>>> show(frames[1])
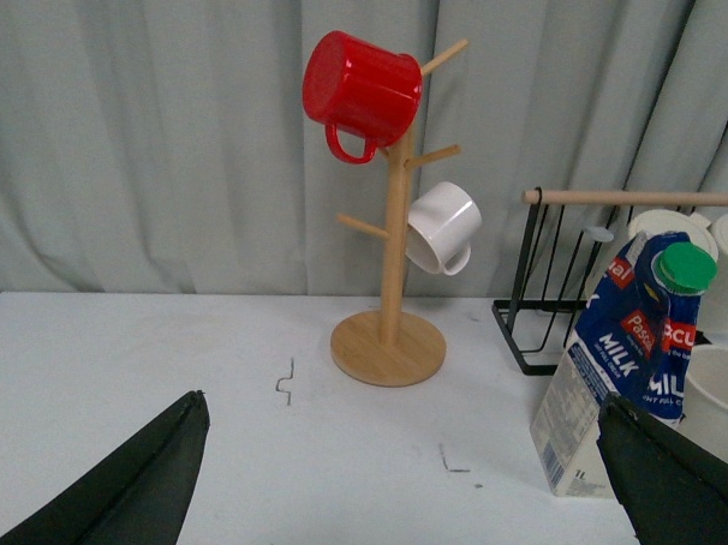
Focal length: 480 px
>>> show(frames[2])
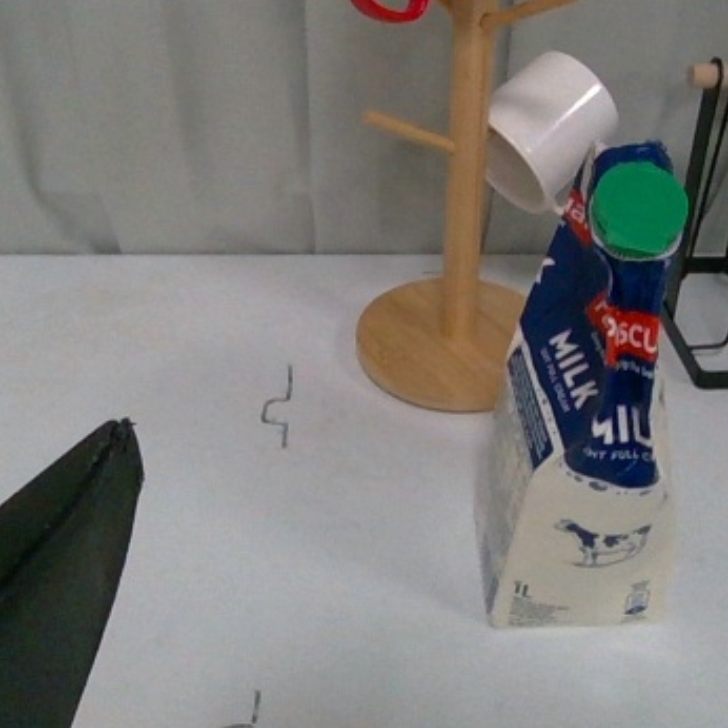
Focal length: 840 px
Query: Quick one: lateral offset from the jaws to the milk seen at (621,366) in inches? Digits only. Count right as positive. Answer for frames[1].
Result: 7.1
